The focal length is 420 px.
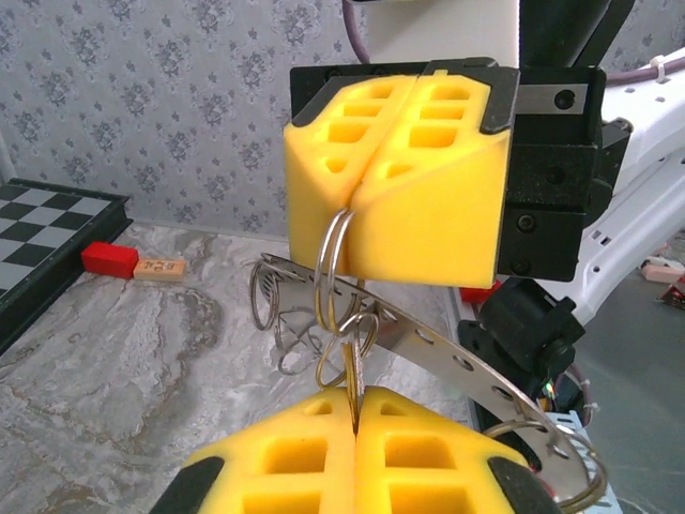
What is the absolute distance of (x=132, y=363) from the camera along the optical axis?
1.457ft

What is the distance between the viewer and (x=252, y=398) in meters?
0.430

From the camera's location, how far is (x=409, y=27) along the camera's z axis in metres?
0.137

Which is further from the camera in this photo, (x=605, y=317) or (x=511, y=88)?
(x=605, y=317)

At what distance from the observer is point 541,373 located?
0.391 metres

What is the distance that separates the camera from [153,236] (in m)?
0.625

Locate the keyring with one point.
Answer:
(334, 262)

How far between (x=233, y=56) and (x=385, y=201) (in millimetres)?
598

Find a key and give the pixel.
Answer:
[351, 369]

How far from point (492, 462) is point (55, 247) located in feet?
1.944

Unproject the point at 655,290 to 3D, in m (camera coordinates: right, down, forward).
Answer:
(0.505, 0.054, 0.681)

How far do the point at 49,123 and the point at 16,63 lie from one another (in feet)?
0.282

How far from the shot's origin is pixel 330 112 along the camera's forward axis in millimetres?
102

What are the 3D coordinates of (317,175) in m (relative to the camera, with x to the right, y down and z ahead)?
(-0.006, -0.016, 0.082)

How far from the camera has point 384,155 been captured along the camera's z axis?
3.25 inches

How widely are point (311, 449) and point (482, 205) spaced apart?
5.5 cm

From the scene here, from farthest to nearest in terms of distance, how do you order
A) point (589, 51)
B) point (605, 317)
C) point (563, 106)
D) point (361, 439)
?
point (605, 317)
point (589, 51)
point (563, 106)
point (361, 439)

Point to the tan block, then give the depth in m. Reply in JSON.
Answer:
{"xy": [161, 267], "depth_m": 0.550}

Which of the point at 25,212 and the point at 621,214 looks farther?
the point at 25,212

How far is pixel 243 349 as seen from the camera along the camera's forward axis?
479 mm
